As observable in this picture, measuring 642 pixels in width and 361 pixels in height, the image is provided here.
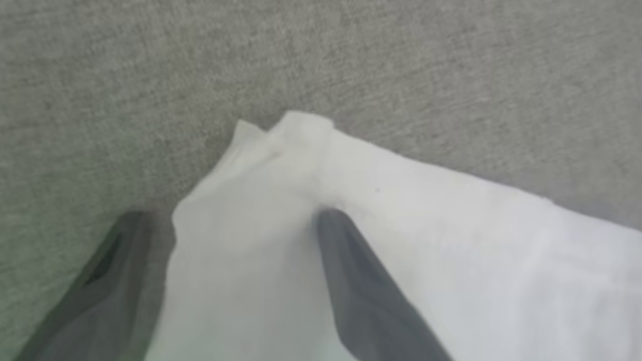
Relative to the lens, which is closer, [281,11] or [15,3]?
[15,3]

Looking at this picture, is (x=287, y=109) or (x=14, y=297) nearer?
(x=14, y=297)

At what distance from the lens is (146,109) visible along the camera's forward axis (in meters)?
0.080

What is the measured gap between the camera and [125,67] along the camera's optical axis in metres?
0.077

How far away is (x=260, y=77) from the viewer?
90 mm

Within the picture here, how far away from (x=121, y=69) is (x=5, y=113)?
0.021 meters

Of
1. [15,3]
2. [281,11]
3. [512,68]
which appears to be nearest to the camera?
[15,3]

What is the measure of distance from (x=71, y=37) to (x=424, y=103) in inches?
2.96

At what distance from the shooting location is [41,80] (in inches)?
2.75

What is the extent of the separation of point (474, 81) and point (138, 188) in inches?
3.17

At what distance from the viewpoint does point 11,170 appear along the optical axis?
6.9cm

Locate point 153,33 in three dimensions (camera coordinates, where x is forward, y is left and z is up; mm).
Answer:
(78, 30, 27)

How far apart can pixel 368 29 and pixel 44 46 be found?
0.064m

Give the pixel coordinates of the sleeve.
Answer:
[263, 316]

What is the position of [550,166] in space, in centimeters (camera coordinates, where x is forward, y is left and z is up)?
(12.1, -5.7, 0.3)

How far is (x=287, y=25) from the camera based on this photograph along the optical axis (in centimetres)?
9.0

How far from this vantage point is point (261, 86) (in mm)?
90

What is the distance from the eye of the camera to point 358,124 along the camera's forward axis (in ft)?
0.332
